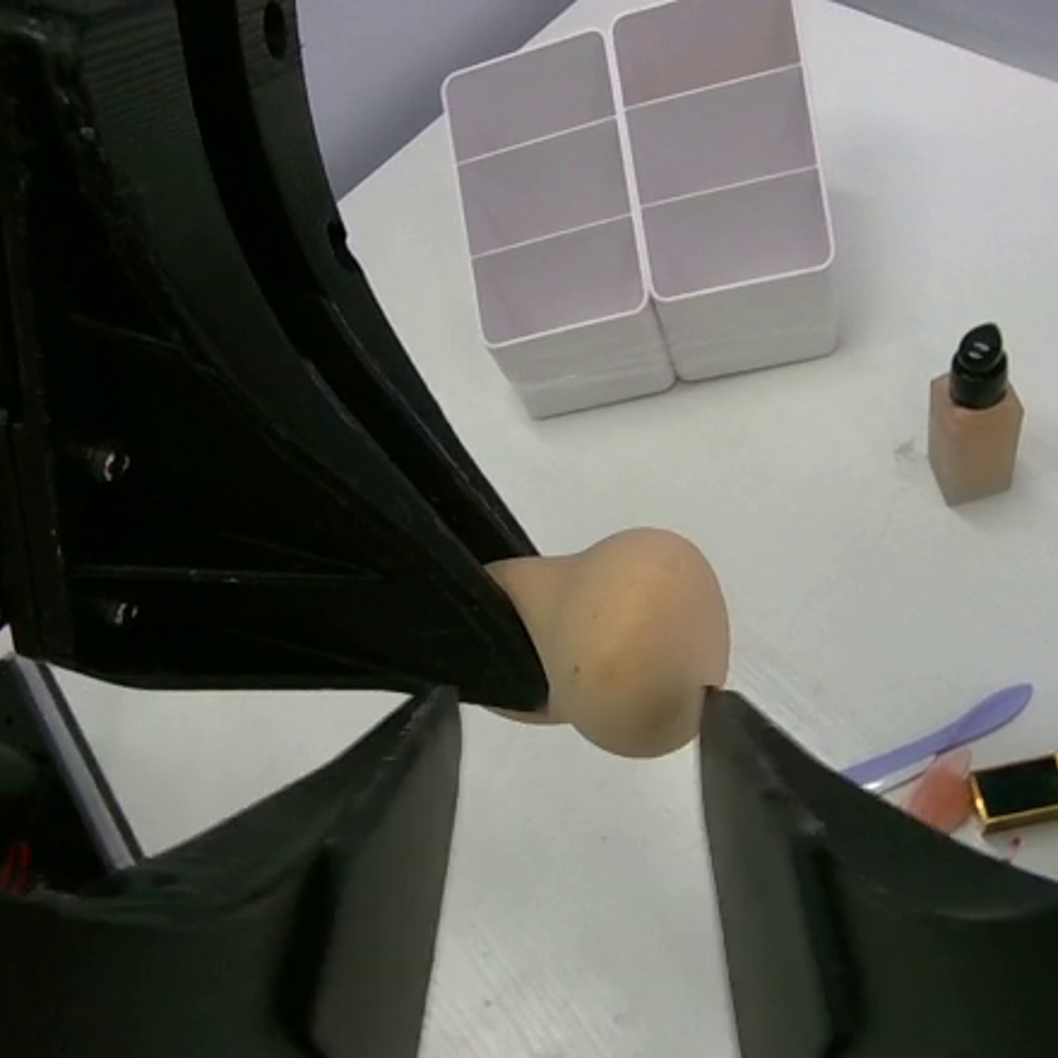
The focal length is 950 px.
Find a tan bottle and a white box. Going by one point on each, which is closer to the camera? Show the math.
Tan bottle: at (977, 409), depth: about 40.6 cm
White box: at (554, 229), depth: about 54.4 cm
Comparison: 40.6 < 54.4
Closer: tan bottle
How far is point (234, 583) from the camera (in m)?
0.147
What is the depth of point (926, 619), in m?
0.442
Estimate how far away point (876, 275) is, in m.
0.542
